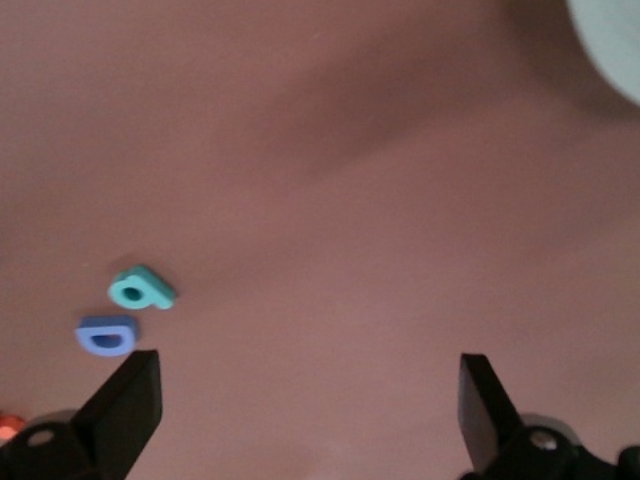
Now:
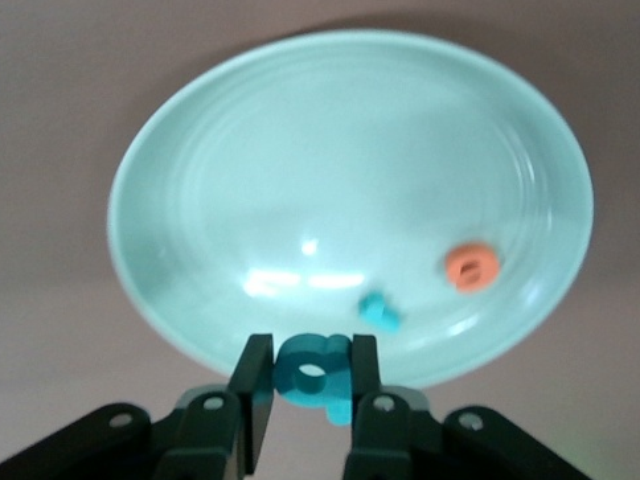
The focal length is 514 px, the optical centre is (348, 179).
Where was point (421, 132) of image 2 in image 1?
out of view
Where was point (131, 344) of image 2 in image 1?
[481, 140]
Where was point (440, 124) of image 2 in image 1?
out of view
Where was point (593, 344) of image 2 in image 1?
out of view
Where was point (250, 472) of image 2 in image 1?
on the gripper
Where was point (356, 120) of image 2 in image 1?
out of view
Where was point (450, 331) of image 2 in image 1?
out of view
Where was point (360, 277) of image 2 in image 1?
out of view
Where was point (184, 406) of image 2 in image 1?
on the gripper
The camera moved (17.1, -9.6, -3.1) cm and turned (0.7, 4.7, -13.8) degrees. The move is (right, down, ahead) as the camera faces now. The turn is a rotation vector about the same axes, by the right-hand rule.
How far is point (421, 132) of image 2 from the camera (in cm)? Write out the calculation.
Same point in image 1: out of view, so can't triangulate
Depth: about 20.5 cm
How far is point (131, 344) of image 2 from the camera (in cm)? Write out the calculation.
Same point in image 1: (481, 140)
Lens distortion: small
With the camera's turn undone = (481, 140) rotated by (-0.7, -4.7, 13.8) degrees = (442, 174)
Shift in x = 442 - 131 = 311 px
Pixels from centre = 442 - 348 = 94 px
Depth = (focal length * move right - pixels from centre * move ahead) / shift = (514 * 17.1 - 94 * (-3.1)) / 311 = (8789.4 - (-291.4)) / 311 = 9080.8 / 311 = 29.2 cm
